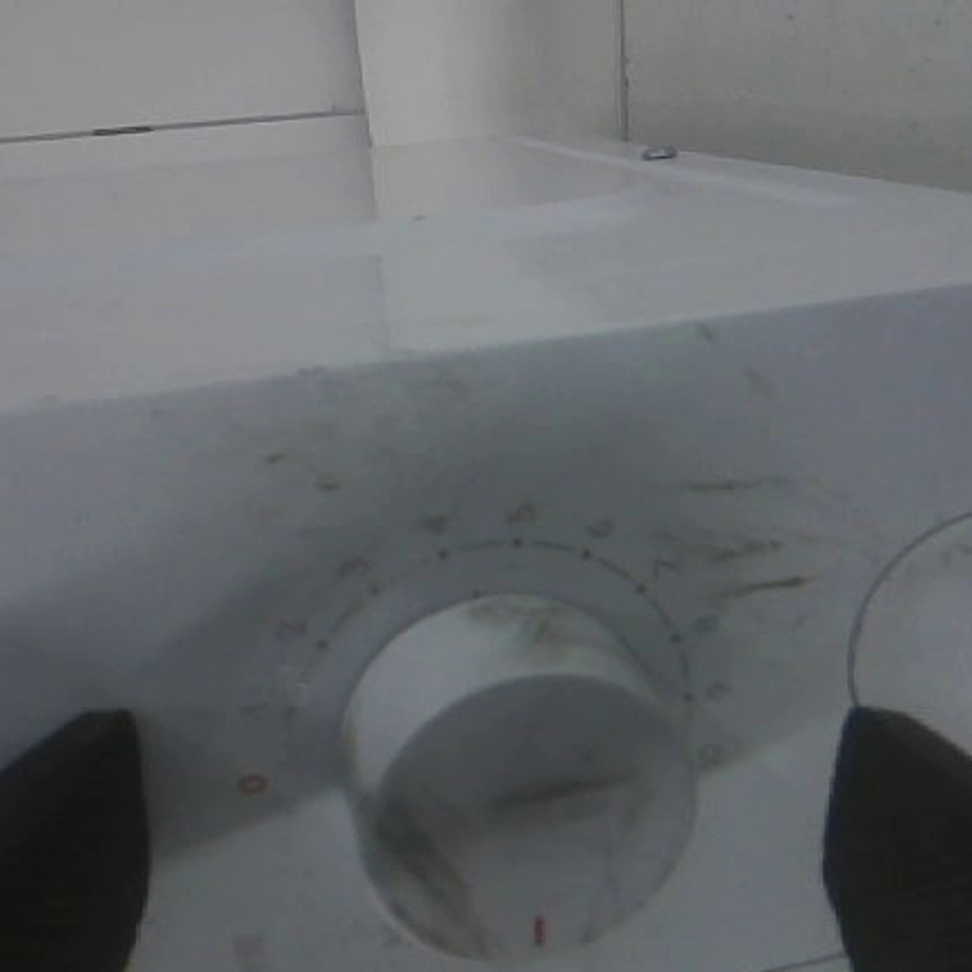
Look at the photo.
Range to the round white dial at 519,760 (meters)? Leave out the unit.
0.116
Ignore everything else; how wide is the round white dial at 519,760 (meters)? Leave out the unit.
0.036
